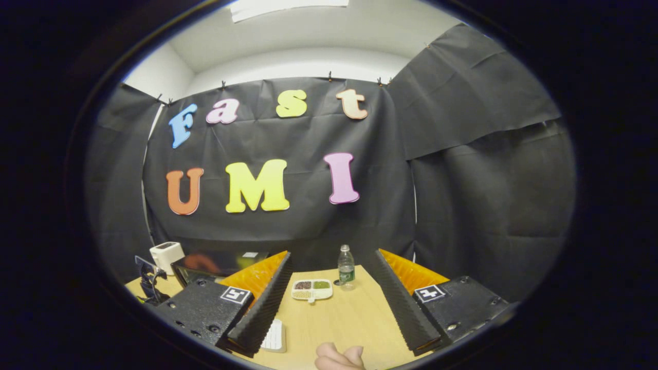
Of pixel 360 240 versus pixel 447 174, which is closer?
pixel 447 174

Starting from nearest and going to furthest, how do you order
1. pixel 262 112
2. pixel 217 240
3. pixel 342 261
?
pixel 342 261, pixel 217 240, pixel 262 112

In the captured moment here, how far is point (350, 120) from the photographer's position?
944 millimetres

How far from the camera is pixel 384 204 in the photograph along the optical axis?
909 millimetres

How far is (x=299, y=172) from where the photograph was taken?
0.882 meters

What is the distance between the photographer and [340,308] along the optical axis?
0.412m

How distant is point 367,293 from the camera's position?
0.486m

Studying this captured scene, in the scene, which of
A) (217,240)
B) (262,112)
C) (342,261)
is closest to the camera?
(342,261)

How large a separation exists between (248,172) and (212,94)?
0.794m

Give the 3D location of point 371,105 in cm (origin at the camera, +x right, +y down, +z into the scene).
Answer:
(27.8, -63.4, 95.9)

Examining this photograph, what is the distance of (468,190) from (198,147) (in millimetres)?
1425

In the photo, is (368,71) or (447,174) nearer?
(447,174)

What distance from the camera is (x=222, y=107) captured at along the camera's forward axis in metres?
0.800

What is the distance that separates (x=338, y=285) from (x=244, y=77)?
5.215 feet

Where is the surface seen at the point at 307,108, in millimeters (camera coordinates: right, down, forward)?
(-140, -566, 923)

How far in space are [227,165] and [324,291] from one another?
2.785 feet

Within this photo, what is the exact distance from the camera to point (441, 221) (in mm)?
682

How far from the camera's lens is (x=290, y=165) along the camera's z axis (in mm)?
883

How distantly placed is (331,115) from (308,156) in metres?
0.341

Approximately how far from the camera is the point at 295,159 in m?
0.892

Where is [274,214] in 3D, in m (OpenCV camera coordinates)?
(-0.291, 0.157, 0.832)

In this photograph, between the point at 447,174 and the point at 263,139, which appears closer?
the point at 447,174

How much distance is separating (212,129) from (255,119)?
29.5cm
